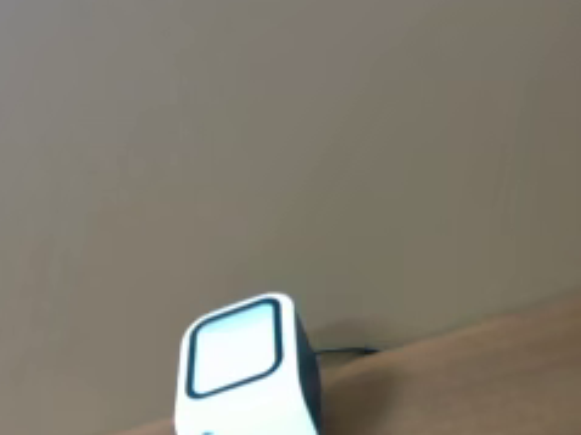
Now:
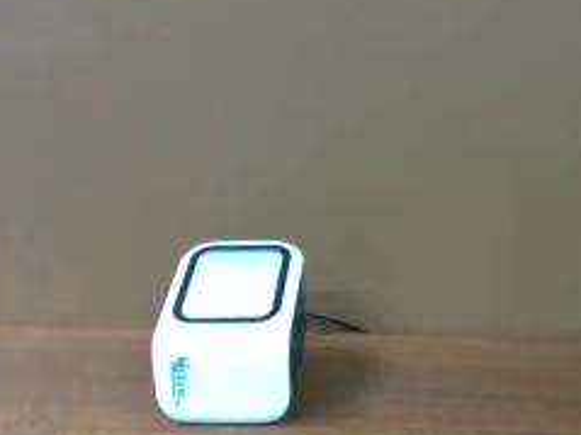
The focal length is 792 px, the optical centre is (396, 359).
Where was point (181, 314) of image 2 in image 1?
[194, 392]
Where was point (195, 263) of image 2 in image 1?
[195, 340]
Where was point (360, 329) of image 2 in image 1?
[374, 349]
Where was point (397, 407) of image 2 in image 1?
[424, 413]
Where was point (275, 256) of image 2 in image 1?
[267, 309]
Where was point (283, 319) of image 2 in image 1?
[289, 366]
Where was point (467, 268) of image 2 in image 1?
[454, 259]
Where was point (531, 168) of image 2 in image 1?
[481, 144]
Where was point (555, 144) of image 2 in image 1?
[496, 113]
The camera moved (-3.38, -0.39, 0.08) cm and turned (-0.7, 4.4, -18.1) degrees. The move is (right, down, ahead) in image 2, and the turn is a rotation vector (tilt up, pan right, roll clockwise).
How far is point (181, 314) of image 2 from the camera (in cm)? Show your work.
Same point in image 1: (194, 392)
Lens distortion: small
With the camera's turn undone = (194, 392) rotated by (0.7, -4.4, 18.1) degrees = (130, 308)
Parallax in x = 130 - 181 = -51 px
Pixels from centre = 130 - 396 = -266 px
Depth = (focal length · move right - pixels from centre · move ahead) / parallax = (792 · (-3.38) - (-266) · 0.08) / (-51) = (-2676.96 - (-21.28)) / (-51) = -2655.68 / (-51) = 52.1 cm
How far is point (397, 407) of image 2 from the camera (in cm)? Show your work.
Same point in image 1: (424, 413)
Lens distortion: small
With the camera's turn undone = (424, 413) rotated by (0.7, -4.4, 18.1) degrees = (347, 400)
Parallax in x = 347 - 397 = -50 px
Pixels from centre = 347 - 396 = -49 px
Depth = (focal length · move right - pixels from centre · move ahead) / parallax = (792 · (-3.38) - (-49) · 0.08) / (-50) = (-2676.96 - (-3.92)) / (-50) = -2673.04 / (-50) = 53.5 cm
